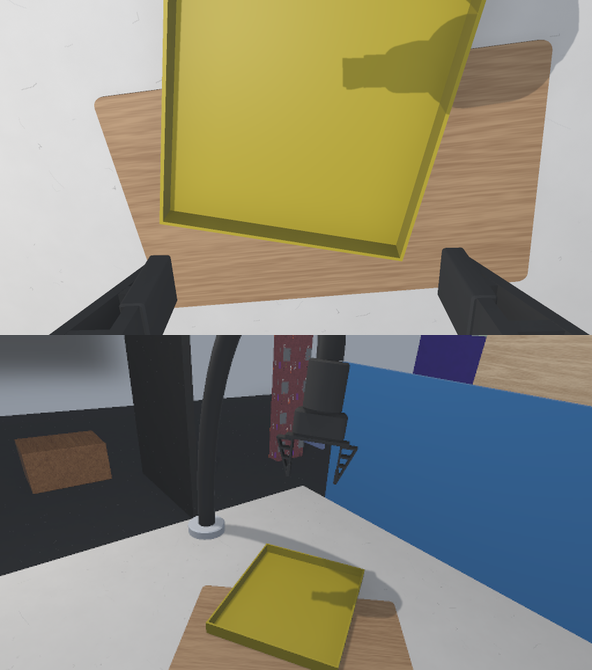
Point (79, 272) and the tray at (308, 116): which one is nearer to the camera?
Answer: the tray at (308, 116)
How far apart, point to point, are point (206, 296) and point (79, 272)?
Answer: around 5.5 inches
How distant is the tray at (308, 116) from point (445, 1)?
Answer: around 5.4 inches
What is the distance between the camera and point (59, 198)?
Answer: around 16.0 inches
Based on this photo, what's the distance between point (59, 198) and point (440, 58)?
Answer: around 14.8 inches
